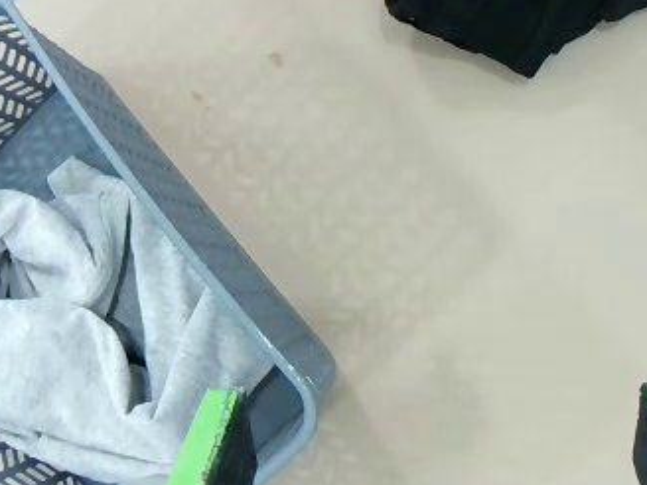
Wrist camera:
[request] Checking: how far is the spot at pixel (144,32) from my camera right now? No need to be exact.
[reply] 19 in
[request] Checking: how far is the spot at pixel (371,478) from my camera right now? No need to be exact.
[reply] 18 in
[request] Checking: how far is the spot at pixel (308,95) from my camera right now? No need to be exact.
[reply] 18 in
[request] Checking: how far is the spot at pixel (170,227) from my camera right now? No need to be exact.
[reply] 13 in
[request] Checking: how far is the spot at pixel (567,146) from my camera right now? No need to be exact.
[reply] 17 in
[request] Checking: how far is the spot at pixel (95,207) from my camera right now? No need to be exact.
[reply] 17 in
